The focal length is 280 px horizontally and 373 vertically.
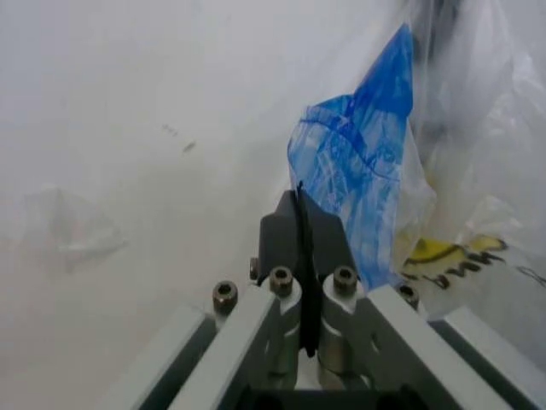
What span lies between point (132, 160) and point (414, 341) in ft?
0.823

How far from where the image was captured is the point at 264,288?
0.088 meters

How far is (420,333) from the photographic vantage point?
6.3cm

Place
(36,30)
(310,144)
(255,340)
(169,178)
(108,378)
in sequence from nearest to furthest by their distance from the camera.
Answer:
(255,340)
(310,144)
(36,30)
(169,178)
(108,378)

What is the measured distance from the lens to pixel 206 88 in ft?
0.807

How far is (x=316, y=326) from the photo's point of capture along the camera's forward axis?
95 millimetres

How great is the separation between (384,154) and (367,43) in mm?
165

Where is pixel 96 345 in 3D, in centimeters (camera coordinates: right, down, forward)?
(-19.9, 11.7, 31.5)

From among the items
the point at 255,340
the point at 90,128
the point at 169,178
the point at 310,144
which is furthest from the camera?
the point at 169,178

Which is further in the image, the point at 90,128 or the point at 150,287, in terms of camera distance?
the point at 150,287

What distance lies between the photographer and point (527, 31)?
332 millimetres

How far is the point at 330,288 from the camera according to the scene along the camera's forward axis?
86 mm

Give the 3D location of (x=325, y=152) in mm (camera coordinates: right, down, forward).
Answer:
(28, -22, 144)

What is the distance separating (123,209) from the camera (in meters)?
0.265

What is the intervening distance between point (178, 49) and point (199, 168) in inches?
3.24

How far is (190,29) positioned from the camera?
224 mm

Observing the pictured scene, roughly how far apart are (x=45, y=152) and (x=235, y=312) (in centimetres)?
23.8

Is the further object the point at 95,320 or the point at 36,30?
the point at 95,320

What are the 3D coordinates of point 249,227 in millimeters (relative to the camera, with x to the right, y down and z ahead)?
(-25, 17, 318)

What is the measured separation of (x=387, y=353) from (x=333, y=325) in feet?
0.066

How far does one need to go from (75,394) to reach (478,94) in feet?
1.822

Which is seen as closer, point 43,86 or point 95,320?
point 43,86

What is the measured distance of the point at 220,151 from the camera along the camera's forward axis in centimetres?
27.3
